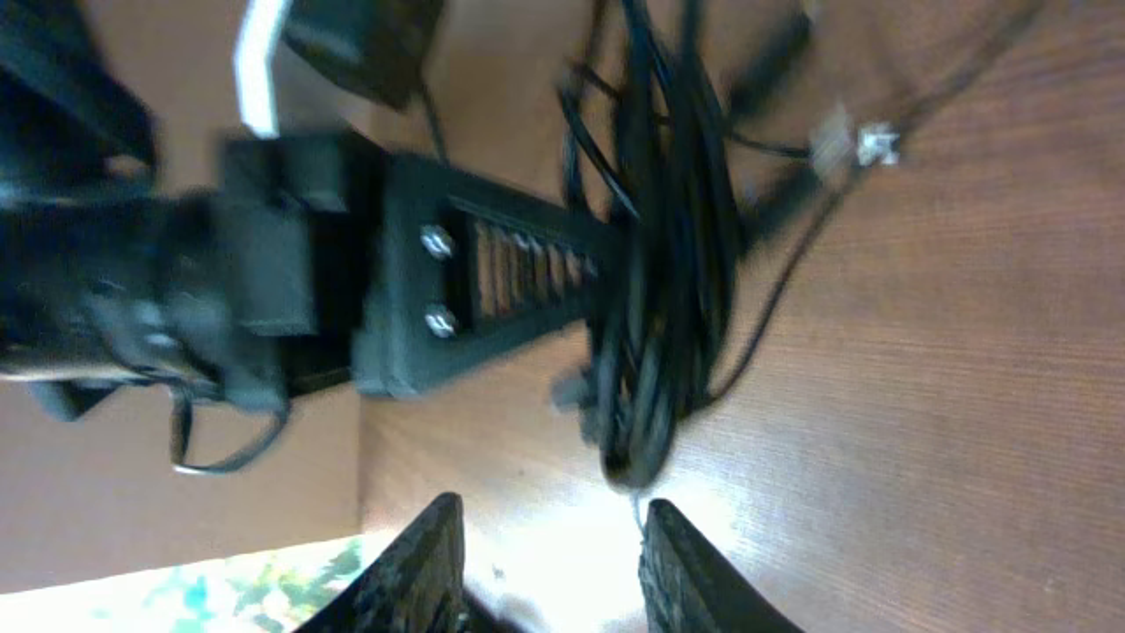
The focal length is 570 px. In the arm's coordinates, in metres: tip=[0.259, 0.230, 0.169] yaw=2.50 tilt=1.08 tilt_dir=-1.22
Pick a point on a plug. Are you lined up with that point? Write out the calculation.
Plug: at (872, 143)
Spot straight below the gripper: (1005, 444)
Error right in the image ≈ -0.040 m
Error up in the image ≈ 0.116 m
Image right, in the arm's axes = (cos(yaw), sin(yaw)) = (cos(2.50), sin(2.50)) = (-0.801, 0.598)
Image up, in the arm's axes = (-sin(yaw), cos(yaw)) = (-0.598, -0.801)
Move = error right * image right + error up * image up = -0.040 * (-0.801, 0.598) + 0.116 * (-0.598, -0.801) = (-0.037, -0.117) m
Goal = tip + move = (0.259, 0.230) + (-0.037, -0.117) = (0.222, 0.113) m
Length of the move = sqrt((-0.037)^2 + (-0.117)^2) = 0.123 m
Lined up (within 0.02 m)? 0.123 >= 0.02, so no
